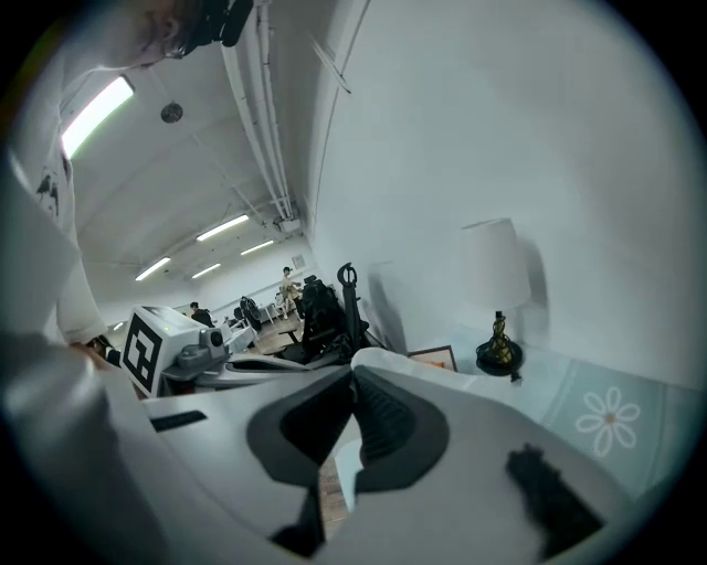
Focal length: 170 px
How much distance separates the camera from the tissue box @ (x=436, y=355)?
409 millimetres
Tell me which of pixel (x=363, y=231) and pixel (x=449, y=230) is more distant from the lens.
pixel (x=363, y=231)
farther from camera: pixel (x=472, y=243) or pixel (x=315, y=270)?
pixel (x=315, y=270)
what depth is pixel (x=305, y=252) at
4804 millimetres
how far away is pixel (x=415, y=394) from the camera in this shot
66 millimetres
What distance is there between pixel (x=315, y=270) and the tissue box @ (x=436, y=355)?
4614 millimetres
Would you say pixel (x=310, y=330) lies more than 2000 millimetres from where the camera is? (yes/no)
no
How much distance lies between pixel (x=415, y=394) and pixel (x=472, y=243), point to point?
346 millimetres
